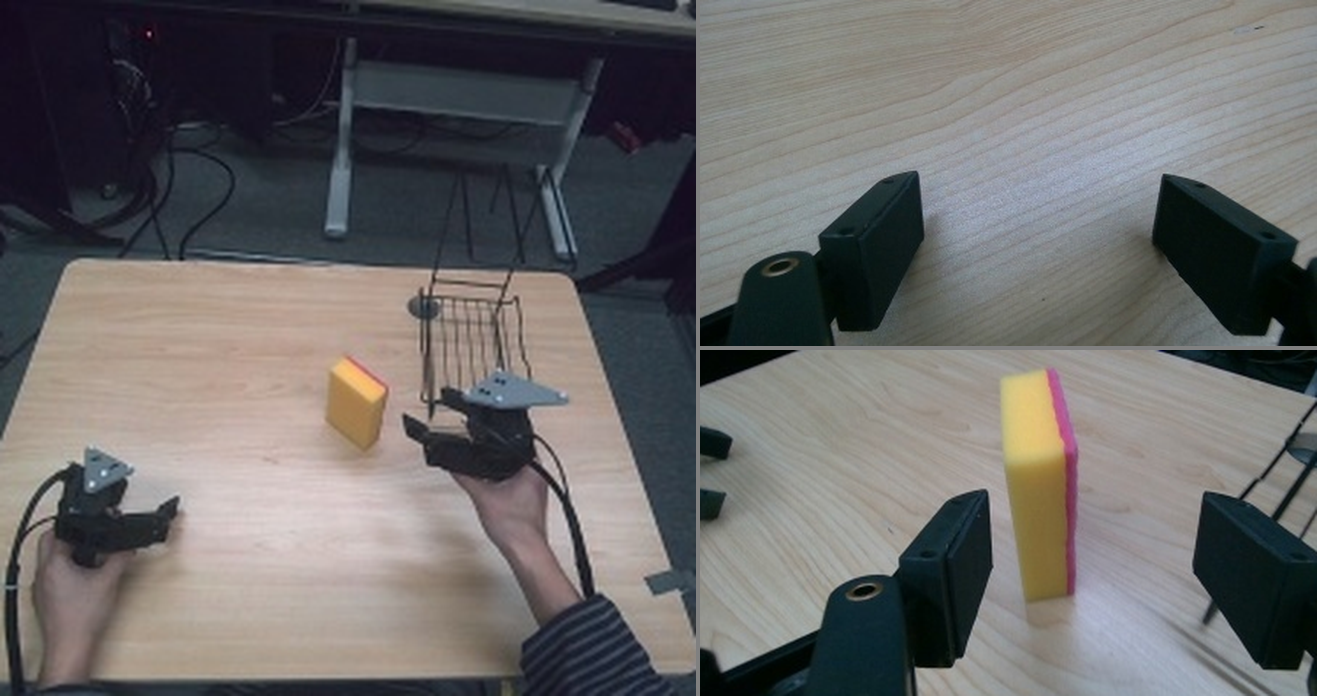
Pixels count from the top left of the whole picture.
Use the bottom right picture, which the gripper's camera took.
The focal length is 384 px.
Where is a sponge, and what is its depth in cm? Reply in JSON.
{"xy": [1038, 487], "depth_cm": 15.8}
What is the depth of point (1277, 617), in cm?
7.4
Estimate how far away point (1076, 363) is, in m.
0.43
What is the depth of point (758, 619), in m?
0.22
